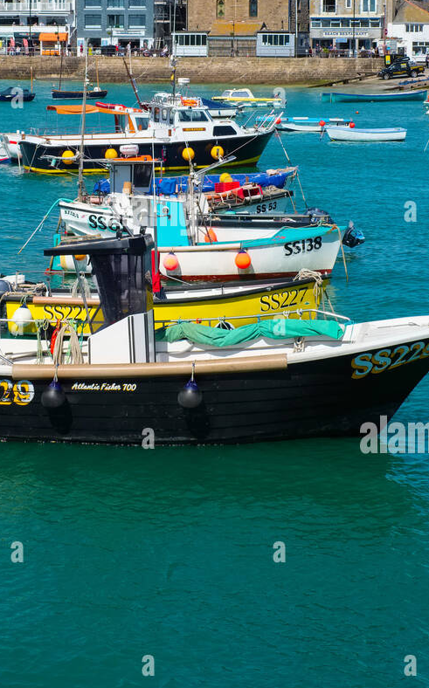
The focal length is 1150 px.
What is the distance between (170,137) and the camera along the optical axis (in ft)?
151

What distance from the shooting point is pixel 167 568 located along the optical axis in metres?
15.4

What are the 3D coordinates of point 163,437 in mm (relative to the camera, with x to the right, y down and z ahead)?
(-801, 1471, 18281)

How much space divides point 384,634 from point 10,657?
4379mm

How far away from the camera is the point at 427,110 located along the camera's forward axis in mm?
79808

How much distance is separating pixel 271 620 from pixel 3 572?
11.8 feet

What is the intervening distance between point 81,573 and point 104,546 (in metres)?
0.75

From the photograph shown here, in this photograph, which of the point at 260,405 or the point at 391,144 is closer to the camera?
the point at 260,405

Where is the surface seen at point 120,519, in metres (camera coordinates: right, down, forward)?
(-1.35, 2.49, 16.64)

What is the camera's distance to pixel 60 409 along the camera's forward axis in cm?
1794

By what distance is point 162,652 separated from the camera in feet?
44.3

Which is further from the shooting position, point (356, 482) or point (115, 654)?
point (356, 482)

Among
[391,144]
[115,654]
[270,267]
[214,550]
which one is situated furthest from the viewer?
[391,144]

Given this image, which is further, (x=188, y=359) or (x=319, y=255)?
(x=319, y=255)

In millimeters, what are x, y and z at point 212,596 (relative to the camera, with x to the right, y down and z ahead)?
(-30, 3147, 14706)

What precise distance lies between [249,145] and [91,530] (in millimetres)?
34704

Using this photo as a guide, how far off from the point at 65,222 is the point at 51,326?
11.6 metres

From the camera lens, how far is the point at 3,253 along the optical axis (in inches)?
1296

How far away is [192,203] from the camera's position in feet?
90.7

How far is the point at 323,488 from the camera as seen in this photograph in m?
17.7

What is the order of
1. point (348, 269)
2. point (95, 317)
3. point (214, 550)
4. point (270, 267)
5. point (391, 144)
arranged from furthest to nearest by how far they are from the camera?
point (391, 144) > point (348, 269) > point (270, 267) > point (95, 317) > point (214, 550)

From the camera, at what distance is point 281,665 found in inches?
524

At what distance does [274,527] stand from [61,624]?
3743 millimetres
